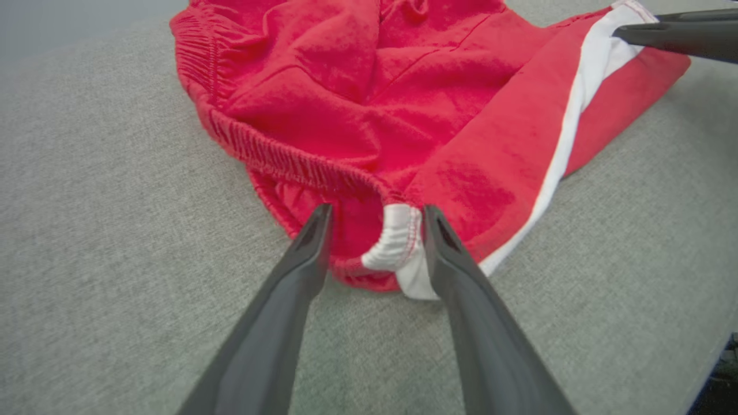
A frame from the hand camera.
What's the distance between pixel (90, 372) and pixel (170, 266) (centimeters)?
4 cm
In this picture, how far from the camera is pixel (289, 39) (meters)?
0.14 m
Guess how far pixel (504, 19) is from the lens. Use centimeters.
18 cm
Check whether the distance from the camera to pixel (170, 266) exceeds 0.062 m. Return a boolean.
True
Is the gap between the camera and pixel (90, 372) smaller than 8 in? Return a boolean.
True
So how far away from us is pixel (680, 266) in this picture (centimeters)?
12 cm
